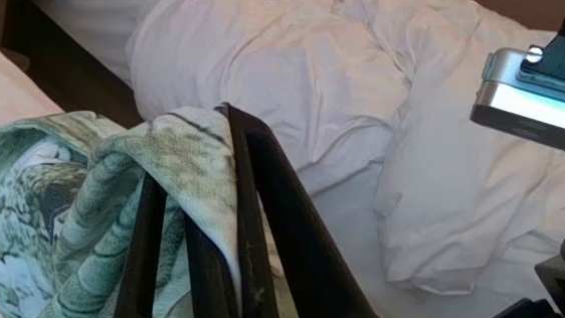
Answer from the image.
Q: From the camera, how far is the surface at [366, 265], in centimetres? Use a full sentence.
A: The surface at [366, 265] sits 115.8 cm from the camera.
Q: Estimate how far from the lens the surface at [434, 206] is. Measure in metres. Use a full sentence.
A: Measured from the camera, the surface at [434, 206] is 1.052 m away.
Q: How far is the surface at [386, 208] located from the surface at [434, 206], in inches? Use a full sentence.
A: The estimated distance from the surface at [434, 206] to the surface at [386, 208] is 2.9 in.
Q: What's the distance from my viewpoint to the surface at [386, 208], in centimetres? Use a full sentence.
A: The range from the camera to the surface at [386, 208] is 108.4 cm.
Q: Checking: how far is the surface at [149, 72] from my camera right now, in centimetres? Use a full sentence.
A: The surface at [149, 72] is at a depth of 128.3 cm.
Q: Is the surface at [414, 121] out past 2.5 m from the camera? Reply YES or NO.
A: NO
